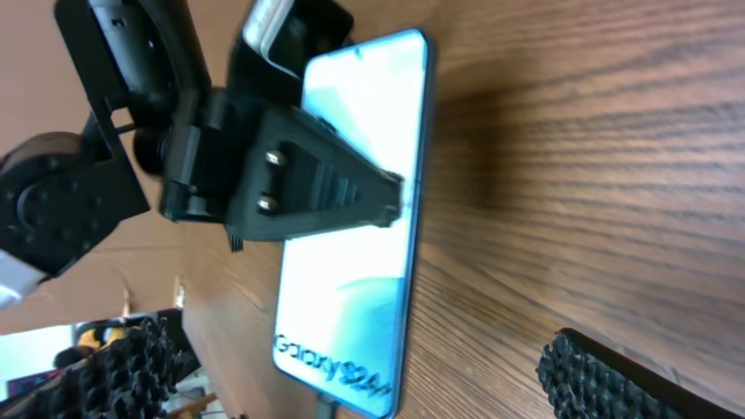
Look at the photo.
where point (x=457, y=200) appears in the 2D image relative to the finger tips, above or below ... above
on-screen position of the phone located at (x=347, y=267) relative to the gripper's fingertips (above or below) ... above
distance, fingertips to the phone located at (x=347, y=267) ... 0.061 m
